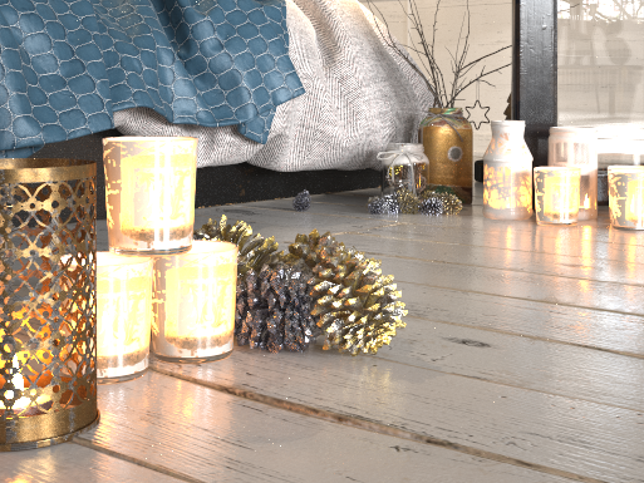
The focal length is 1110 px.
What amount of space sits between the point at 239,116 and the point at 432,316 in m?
0.90

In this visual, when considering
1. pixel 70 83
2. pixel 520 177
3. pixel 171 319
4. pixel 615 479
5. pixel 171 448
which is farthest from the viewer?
pixel 520 177

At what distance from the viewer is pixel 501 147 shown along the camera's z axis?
198 cm

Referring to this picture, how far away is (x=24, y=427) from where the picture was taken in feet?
2.51

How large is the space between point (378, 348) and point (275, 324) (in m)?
0.11

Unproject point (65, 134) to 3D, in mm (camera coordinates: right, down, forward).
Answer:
(-388, -162, 1691)

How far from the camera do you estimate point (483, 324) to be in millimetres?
1141

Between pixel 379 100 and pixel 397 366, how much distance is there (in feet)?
4.46

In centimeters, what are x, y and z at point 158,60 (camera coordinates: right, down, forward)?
(-28, -31, 190)

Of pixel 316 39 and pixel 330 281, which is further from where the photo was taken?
pixel 316 39

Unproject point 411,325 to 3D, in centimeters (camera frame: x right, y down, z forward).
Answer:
(9, 8, 113)

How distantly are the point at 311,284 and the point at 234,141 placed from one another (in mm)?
1077

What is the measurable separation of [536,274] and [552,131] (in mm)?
614

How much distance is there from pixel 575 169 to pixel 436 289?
65 cm

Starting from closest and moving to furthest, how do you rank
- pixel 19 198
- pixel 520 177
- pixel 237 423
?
pixel 237 423
pixel 19 198
pixel 520 177

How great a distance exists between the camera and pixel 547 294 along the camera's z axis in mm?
1296

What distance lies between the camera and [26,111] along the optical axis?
5.42ft

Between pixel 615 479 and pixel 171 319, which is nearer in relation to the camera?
pixel 615 479

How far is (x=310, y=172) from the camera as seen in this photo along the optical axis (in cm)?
239

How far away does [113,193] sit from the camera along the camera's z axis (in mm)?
938

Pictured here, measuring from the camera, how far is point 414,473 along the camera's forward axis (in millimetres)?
718

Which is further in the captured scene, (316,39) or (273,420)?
(316,39)

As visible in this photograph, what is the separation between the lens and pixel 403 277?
1.42 m
